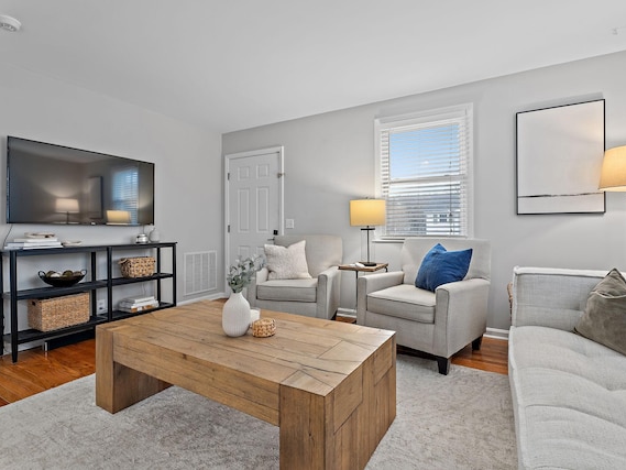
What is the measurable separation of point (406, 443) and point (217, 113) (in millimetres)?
3814

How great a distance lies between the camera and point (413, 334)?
2.38 metres

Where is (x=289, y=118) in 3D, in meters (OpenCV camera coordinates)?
(-0.28, -1.43, 4.22)

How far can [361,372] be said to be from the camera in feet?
4.48

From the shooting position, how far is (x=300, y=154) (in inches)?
166

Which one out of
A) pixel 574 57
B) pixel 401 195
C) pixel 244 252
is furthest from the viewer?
pixel 244 252

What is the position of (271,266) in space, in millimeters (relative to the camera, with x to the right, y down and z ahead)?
(-425, 326, 3533)

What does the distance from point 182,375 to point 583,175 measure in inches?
125

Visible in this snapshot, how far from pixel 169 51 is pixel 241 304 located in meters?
2.11

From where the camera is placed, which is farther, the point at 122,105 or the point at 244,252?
the point at 244,252

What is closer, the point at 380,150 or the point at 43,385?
the point at 43,385

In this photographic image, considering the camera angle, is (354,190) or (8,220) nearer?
(8,220)

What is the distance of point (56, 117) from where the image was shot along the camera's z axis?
3193mm

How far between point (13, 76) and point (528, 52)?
4.16 metres

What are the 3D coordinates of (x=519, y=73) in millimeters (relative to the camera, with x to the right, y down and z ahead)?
(1811, -1415, 2946)

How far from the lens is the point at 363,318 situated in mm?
2671

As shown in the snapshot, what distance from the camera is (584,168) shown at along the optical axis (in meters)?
2.69

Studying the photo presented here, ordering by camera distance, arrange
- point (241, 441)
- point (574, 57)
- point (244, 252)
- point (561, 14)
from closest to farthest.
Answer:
point (241, 441) → point (561, 14) → point (574, 57) → point (244, 252)

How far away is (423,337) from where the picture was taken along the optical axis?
233 cm

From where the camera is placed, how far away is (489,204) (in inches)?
122

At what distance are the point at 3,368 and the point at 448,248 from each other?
351cm

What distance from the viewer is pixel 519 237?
2962 millimetres

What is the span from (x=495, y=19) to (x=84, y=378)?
3602 mm
